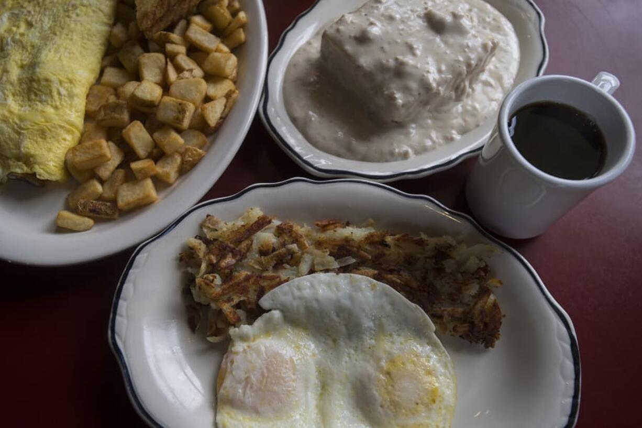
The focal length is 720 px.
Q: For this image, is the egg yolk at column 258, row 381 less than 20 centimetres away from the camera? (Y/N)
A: N
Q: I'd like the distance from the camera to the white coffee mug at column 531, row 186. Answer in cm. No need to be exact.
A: 41
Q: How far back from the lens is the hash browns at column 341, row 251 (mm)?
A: 439
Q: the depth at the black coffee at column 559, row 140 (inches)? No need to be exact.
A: 17
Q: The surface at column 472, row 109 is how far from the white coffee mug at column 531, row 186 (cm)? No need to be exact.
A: 11
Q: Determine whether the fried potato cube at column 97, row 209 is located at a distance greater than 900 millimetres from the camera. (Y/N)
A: N
